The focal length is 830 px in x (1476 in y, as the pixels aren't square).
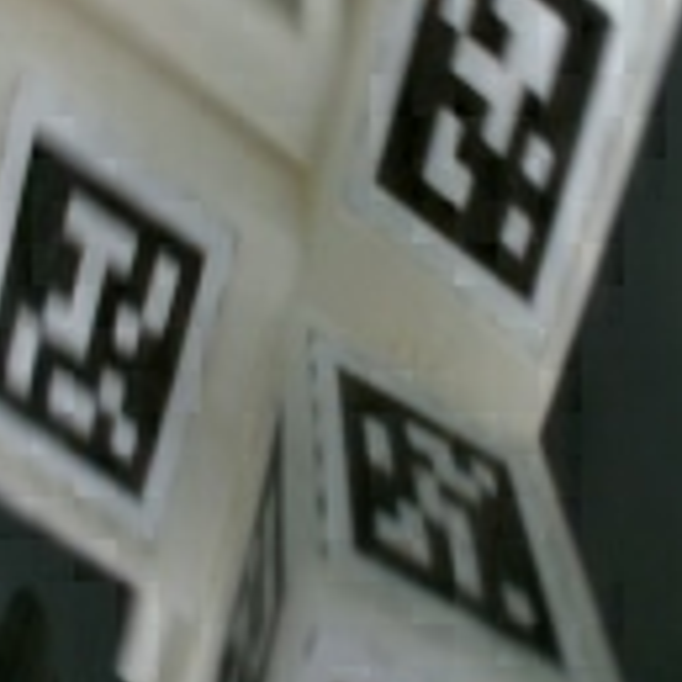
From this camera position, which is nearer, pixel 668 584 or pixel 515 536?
pixel 515 536

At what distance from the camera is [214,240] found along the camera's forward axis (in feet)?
0.315

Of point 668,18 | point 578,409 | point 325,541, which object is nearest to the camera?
point 325,541

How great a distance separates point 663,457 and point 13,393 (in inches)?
6.51

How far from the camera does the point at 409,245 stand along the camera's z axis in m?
0.096

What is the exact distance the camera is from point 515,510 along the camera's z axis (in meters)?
0.087

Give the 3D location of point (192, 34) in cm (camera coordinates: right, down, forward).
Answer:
(-1.8, -2.0, 9.8)

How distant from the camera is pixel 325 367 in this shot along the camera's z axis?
9.1 centimetres

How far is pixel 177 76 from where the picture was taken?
9.8 cm

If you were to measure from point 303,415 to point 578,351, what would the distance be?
13.8 centimetres

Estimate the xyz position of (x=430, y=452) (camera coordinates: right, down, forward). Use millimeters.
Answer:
(9, 6, 88)

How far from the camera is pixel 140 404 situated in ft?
0.328

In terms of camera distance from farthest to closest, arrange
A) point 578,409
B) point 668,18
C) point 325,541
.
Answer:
1. point 578,409
2. point 668,18
3. point 325,541

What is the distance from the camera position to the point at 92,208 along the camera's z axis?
0.094 meters

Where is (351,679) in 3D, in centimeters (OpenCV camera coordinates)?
(0.1, 1.5, 6.8)

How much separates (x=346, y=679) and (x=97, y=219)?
0.148ft

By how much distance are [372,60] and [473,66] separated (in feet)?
0.037

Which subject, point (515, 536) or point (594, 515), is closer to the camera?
point (515, 536)

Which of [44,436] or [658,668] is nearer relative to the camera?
[44,436]

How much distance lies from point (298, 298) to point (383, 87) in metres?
0.017

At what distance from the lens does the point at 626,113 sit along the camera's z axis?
0.094 m

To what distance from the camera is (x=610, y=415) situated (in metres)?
0.209

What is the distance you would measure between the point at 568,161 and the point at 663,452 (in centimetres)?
13.2
